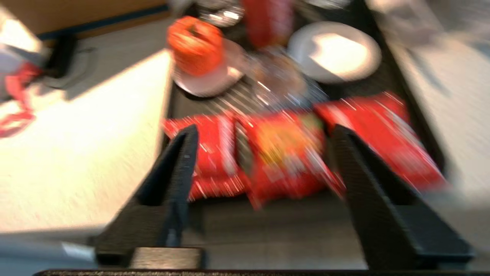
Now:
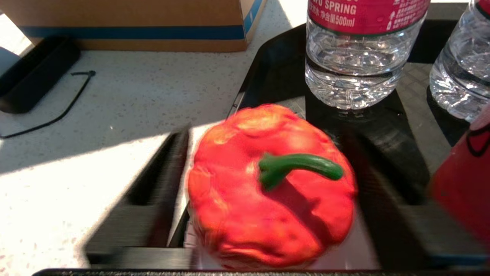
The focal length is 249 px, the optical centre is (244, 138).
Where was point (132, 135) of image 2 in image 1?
[131, 65]
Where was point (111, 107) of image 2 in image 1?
[113, 59]
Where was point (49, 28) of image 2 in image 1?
[52, 30]
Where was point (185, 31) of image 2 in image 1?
[139, 13]
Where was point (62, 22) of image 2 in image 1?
[62, 25]
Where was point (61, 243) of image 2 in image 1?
[121, 104]
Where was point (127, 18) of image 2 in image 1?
[104, 13]
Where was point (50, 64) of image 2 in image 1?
[66, 48]
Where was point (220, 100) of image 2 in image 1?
hidden
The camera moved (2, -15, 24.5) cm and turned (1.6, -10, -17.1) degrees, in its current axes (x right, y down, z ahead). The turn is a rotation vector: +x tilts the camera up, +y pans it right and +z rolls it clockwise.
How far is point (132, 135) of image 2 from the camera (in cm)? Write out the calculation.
Same point in image 1: (131, 65)
Lens distortion: small
With the camera's turn undone = (131, 65) rotated by (-1.6, 10, 17.1) degrees = (203, 54)
Parallax in y = 54 - 135 = -81 px
Pixels from centre = 54 - 138 = -84 px
Depth = (focal length * move down - pixels from centre * move ahead) / parallax = (249 * (-15) - (-84) * 24.5) / (-81) = (-3735 - (-2058)) / (-81) = -1677 / (-81) = 20.7 cm
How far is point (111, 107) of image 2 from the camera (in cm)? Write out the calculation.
Same point in image 1: (113, 59)
Lens distortion: small
With the camera's turn undone = (113, 59) rotated by (-1.6, 10, 17.1) degrees = (190, 45)
Parallax in x = 190 - 111 = 79 px
Pixels from centre = 190 - 244 = -54 px
Depth = (focal length * move right - pixels from centre * move ahead) / parallax = (249 * 2 - (-54) * 24.5) / 79 = (498 - (-1323)) / 79 = 1821 / 79 = 23.1 cm
